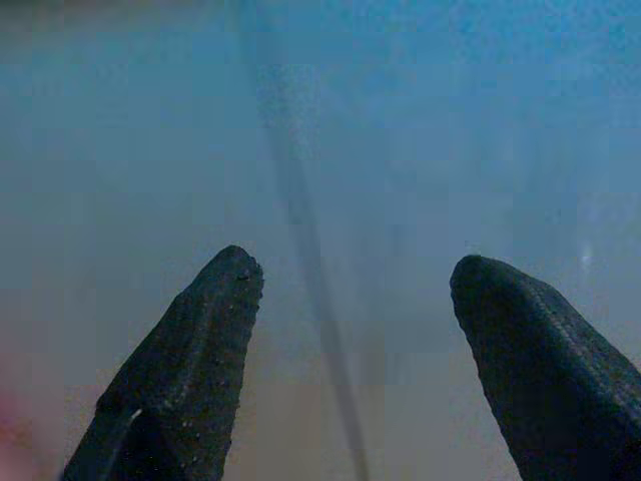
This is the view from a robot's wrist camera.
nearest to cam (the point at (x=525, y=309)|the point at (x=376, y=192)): point at (x=525, y=309)
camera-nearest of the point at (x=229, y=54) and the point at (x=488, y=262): point at (x=488, y=262)
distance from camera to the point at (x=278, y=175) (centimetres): 22
